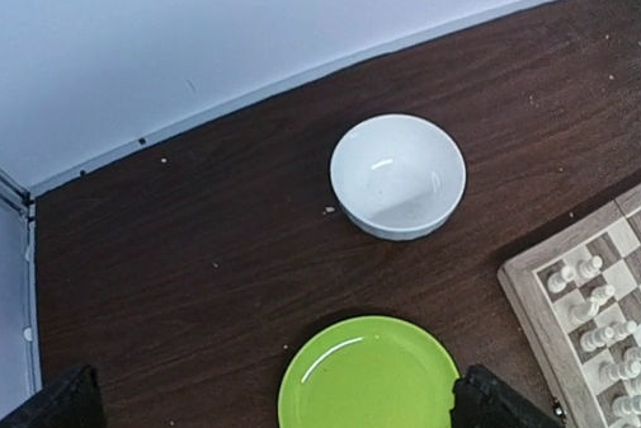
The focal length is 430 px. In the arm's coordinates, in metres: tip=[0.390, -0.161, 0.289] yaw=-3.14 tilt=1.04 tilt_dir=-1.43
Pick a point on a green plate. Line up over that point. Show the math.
Green plate: pixel (366, 390)
Where the gripper would land: (349, 418)
Gap right in the picture ≈ 0.015 m
Gap up in the picture ≈ 0.023 m
Picture right, in the arm's axes = (cos(yaw), sin(yaw)) = (cos(-3.14), sin(-3.14)) = (-1.000, -0.002)
Picture up, in the arm's axes = (-sin(yaw), cos(yaw)) = (0.002, -1.000)
Move = gap right × picture right + gap up × picture up = 0.015 × (-1.000, -0.002) + 0.023 × (0.002, -1.000) = (-0.015, -0.023) m
Goal = tip + move = (0.390, -0.161) + (-0.015, -0.023) = (0.375, -0.184) m
Distance to move = √((-0.015)² + (-0.023)²) = 0.027 m
Lined up before moving (within 0.02 m)? 0.027 ≥ 0.02, so no
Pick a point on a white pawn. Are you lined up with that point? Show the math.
White pawn: pixel (565, 274)
Where the gripper would land: (349, 418)
Gap right in the picture ≈ 0.199 m
Gap up in the picture ≈ 0.093 m
Picture right, in the arm's axes = (cos(yaw), sin(yaw)) = (cos(-3.14), sin(-3.14)) = (-1.000, -0.002)
Picture up, in the arm's axes = (-sin(yaw), cos(yaw)) = (0.002, -1.000)
Move = gap right × picture right + gap up × picture up = 0.199 × (-1.000, -0.002) + 0.093 × (0.002, -1.000) = (-0.199, -0.093) m
Goal = tip + move = (0.390, -0.161) + (-0.199, -0.093) = (0.191, -0.254) m
Distance to move = √((-0.199)² + (-0.093)²) = 0.220 m
Lined up (within 0.02 m)? 0.220 ≥ 0.02, so no
